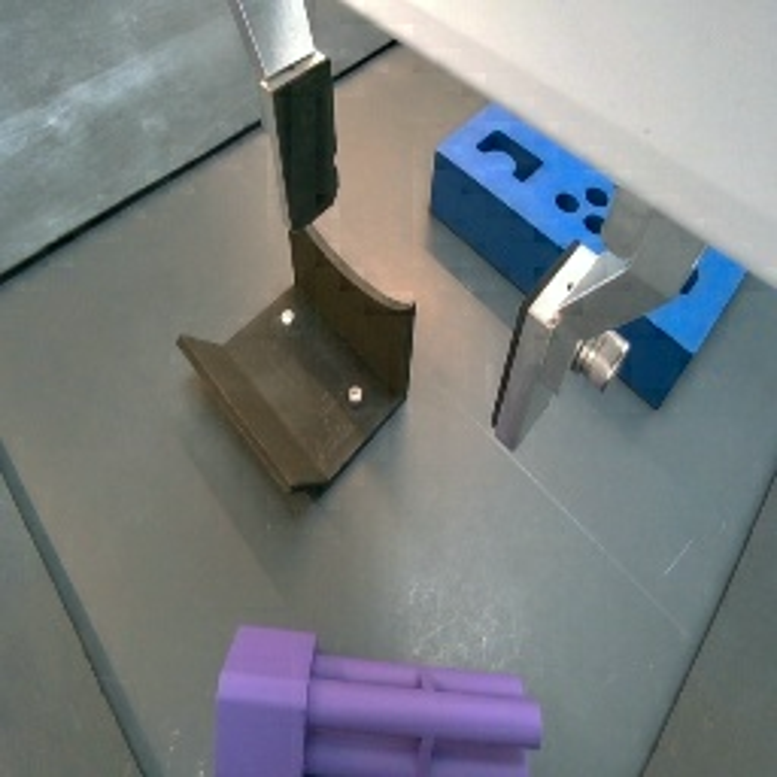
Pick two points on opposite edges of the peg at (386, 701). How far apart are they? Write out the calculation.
Physical size ≈ 14.6 cm
Opposite edges: (217, 701), (532, 701)
Size in pixels = 532 - 217 = 315 px
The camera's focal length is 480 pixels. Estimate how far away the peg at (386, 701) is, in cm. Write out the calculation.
Distance from the camera = focal length · physical size / size in pixels = 480 · 14.6 / 315 = 22.2 cm
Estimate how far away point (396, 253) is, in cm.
41.2
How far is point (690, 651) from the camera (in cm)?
27.0
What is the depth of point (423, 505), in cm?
30.7
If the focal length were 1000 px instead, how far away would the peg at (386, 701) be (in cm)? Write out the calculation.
Distance from the camera = focal length · physical size / size in pixels = 1000 · 14.6 / 315 = 46.3 cm
